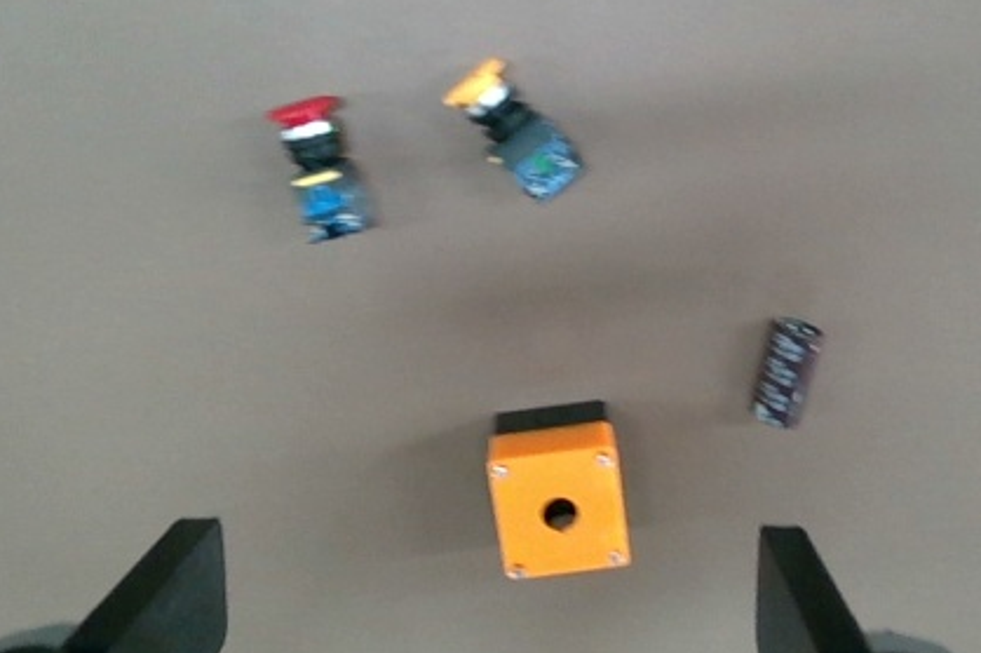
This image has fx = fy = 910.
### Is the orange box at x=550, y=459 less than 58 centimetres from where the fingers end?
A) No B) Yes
B)

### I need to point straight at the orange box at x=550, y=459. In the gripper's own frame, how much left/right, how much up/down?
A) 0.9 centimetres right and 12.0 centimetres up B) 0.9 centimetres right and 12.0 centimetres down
B)

